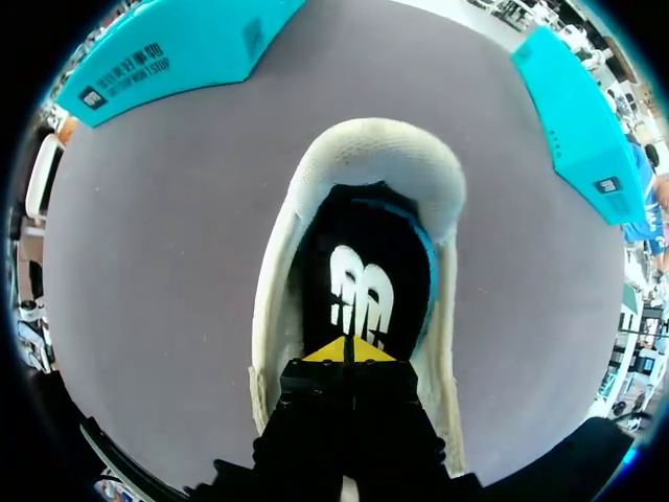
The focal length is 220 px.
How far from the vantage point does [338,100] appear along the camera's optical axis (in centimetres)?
16.2

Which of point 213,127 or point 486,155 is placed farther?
point 486,155

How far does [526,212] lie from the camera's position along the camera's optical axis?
0.183 meters

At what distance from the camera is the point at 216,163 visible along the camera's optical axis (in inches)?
5.83

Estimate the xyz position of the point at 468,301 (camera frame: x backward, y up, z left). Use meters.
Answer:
(-0.170, -0.039, -0.104)

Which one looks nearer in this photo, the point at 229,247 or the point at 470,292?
the point at 229,247

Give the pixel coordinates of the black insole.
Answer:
(361, 263)

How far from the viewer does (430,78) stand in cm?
17.5

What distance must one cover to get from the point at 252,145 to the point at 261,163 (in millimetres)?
21

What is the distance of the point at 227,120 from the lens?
0.149 meters

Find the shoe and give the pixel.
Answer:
(274, 304)

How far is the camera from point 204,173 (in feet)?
0.481

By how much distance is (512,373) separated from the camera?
17.7 cm

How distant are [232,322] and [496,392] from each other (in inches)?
10.93

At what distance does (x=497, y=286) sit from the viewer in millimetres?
174

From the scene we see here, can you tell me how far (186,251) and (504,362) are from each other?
324 mm

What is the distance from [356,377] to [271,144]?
17.1cm

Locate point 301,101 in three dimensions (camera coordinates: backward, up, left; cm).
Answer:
(-15.8, 13.8, 4.3)
